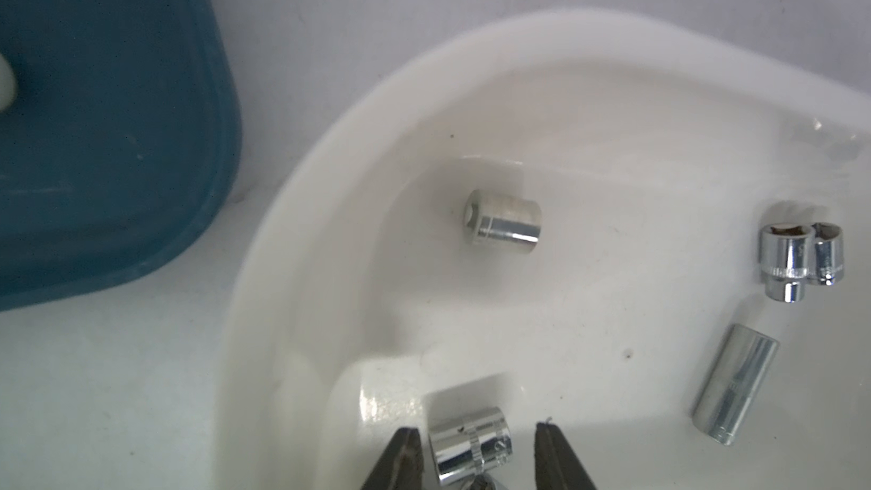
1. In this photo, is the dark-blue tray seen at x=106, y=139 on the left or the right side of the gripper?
left
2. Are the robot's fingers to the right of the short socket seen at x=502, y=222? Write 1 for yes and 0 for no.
0
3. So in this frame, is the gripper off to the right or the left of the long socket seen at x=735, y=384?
left
